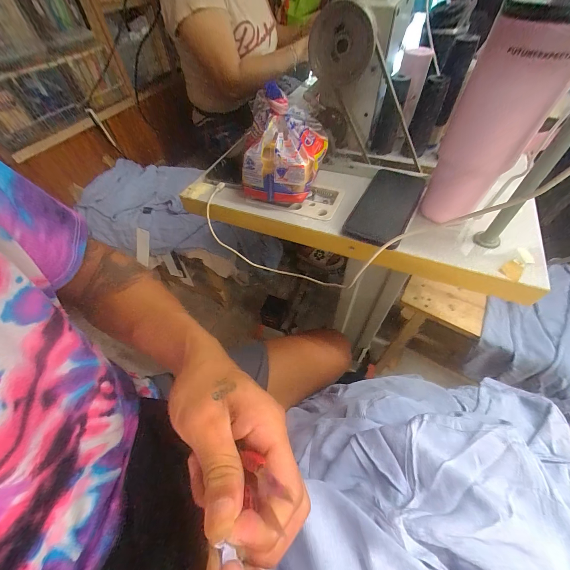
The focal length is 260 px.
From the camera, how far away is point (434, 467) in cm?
22.5

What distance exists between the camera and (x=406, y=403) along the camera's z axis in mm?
306

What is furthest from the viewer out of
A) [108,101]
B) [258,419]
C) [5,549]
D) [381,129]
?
[108,101]

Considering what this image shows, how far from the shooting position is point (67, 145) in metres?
0.743

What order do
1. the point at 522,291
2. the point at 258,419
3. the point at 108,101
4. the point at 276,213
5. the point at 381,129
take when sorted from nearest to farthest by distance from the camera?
the point at 258,419 → the point at 522,291 → the point at 276,213 → the point at 381,129 → the point at 108,101

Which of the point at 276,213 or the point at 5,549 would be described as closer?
the point at 5,549

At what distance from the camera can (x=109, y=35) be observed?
2.321 ft

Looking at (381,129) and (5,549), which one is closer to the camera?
(5,549)

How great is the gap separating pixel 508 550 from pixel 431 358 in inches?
32.16

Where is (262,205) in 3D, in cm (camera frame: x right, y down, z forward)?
(-3.7, -13.0, 42.0)

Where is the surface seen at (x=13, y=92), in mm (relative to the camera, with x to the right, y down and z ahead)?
(-645, -457, 614)

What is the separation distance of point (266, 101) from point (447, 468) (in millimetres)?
477

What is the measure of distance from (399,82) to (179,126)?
79.8 centimetres

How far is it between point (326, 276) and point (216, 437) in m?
1.055

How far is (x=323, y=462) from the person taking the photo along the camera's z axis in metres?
0.278

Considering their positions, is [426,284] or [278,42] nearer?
[426,284]

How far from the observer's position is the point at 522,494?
0.223 meters

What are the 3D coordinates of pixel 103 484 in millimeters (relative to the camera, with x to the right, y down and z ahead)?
(-184, 203, 263)

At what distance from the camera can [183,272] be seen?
0.855 metres

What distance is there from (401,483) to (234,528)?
168 millimetres

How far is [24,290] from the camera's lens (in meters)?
0.203

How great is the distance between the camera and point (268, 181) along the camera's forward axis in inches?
15.37

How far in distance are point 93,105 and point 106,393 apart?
2.915 ft
